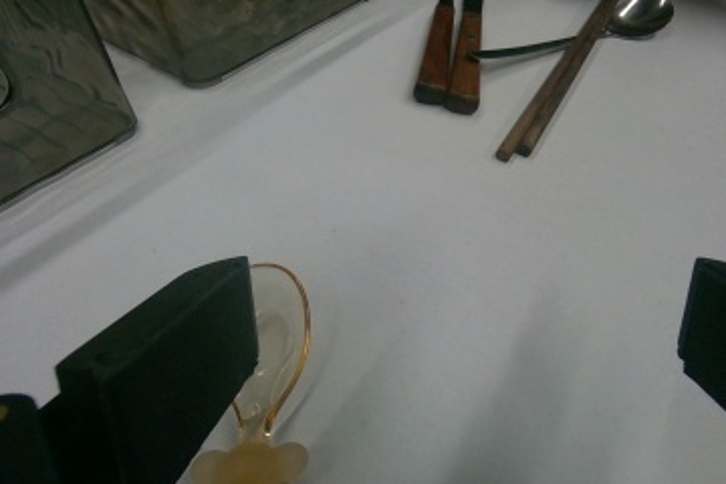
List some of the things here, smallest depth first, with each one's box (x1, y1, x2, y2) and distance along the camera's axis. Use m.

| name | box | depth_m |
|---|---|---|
| clear plastic spoon | [192, 264, 311, 484] | 0.147 |
| transparent gray container | [0, 0, 135, 204] | 0.155 |
| transparent gray container | [87, 0, 361, 87] | 0.196 |
| wooden chopstick | [496, 0, 617, 161] | 0.214 |
| wooden handled utensil | [446, 0, 482, 115] | 0.215 |
| wooden handled utensil | [413, 0, 454, 105] | 0.217 |

